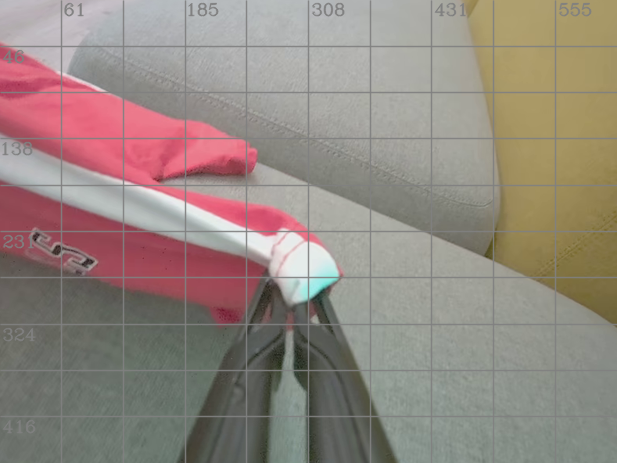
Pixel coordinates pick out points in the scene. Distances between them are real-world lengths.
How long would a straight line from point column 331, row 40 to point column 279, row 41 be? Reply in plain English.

Straight line: 85 mm.

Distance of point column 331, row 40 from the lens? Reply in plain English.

It's roughly 539 mm from the lens.

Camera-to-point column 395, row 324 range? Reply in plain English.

Close to 231 mm.

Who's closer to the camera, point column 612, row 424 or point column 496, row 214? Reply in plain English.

Should be point column 612, row 424.

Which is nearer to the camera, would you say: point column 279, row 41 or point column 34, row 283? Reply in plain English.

The nearer one is point column 34, row 283.

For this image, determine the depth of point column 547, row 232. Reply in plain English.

443 mm from the camera.

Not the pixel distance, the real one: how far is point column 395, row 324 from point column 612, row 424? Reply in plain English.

162 mm

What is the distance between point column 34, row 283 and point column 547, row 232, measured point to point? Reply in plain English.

That's roughly 479 mm.

